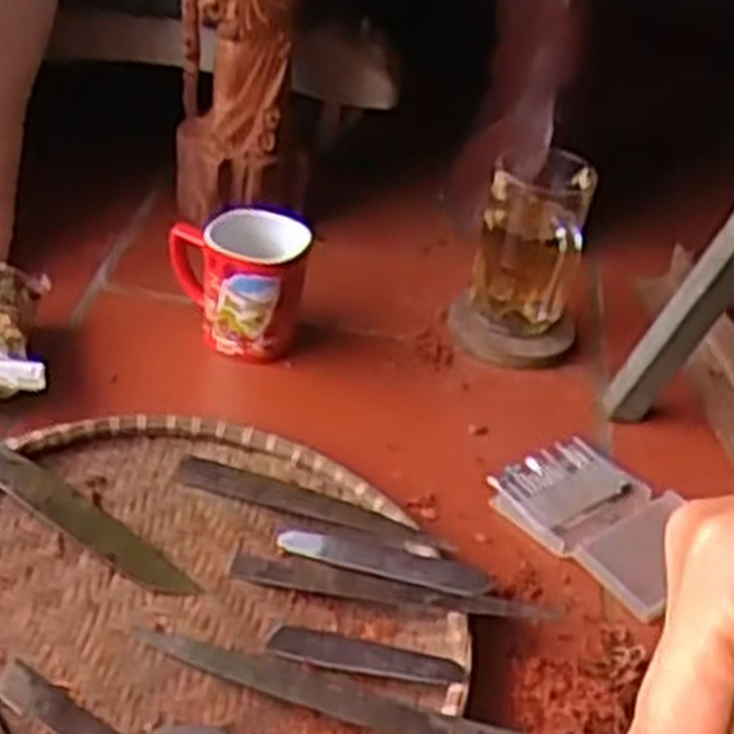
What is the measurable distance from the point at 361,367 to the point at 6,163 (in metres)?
0.334

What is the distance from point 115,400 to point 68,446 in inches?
3.95

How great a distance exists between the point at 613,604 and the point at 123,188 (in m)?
0.617

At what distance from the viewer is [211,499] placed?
71.2 cm

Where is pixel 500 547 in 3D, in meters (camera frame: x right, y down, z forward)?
(0.085, 0.115, 0.718)

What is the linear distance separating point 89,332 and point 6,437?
6.34 inches

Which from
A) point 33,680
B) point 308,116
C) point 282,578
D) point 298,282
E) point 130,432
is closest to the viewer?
point 33,680

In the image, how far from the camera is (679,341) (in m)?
0.789

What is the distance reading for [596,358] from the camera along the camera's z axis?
2.961 ft

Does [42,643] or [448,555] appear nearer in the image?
[42,643]

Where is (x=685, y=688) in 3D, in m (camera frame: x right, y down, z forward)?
(0.062, 0.063, 0.222)

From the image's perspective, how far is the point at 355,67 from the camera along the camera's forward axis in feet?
3.464

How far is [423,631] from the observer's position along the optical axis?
63.9 centimetres

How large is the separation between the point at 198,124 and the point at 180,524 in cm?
43.6

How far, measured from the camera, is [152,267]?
0.952m

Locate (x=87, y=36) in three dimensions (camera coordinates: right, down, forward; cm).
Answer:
(-25.5, -30.1, 102.5)

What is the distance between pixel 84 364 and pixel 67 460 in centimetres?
12.8

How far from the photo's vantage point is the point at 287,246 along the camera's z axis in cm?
85.7

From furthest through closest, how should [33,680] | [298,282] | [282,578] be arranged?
[298,282], [282,578], [33,680]

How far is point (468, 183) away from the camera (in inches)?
40.71

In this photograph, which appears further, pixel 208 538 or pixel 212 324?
pixel 212 324

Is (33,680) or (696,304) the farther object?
(696,304)

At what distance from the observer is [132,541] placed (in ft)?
2.191
